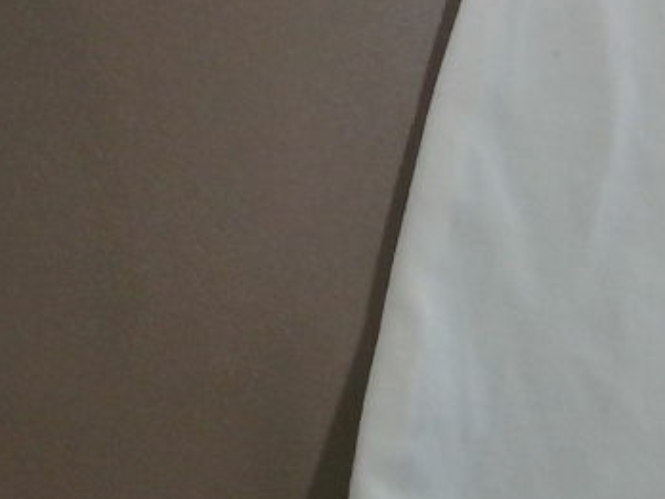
How far is the point at (188, 373) from me, looking through this camera?

0.154 metres

Given the point at (247, 228) and the point at (522, 56), return the one farther from the camera.

the point at (522, 56)

How far off is the point at (209, 392) from whoever took this picture?

0.155 metres

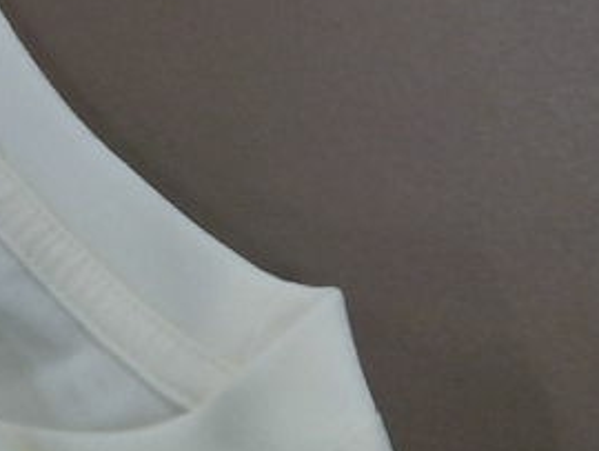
How far is the point at (364, 43) from me, looking through this camera?

0.227 metres

How far off is the point at (329, 72) from whoever took this picture?

0.226 metres

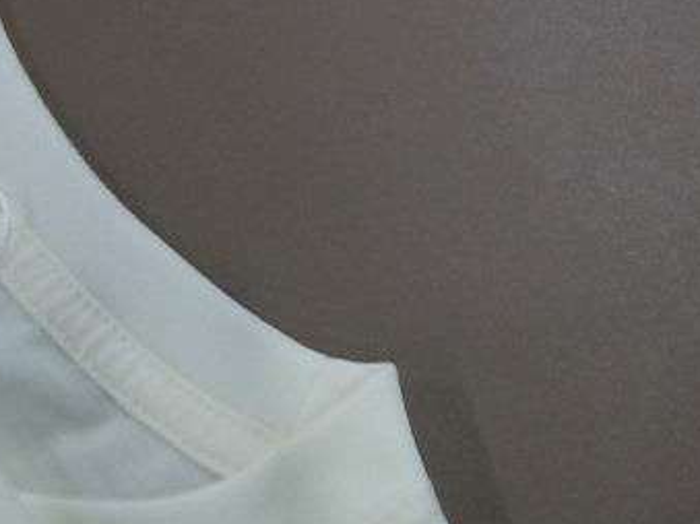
How far is the point at (593, 405) from me, looking through this camera?

0.172 metres

How far off is the point at (599, 442) from whoever took this picture?

0.169 metres

